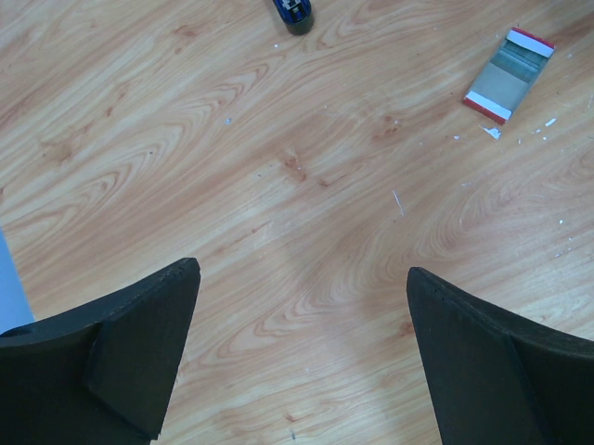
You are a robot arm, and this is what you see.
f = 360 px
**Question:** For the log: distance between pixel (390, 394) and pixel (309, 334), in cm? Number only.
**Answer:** 8.2

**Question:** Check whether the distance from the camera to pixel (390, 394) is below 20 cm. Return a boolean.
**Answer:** false

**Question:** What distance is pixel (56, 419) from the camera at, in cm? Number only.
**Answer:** 6.8

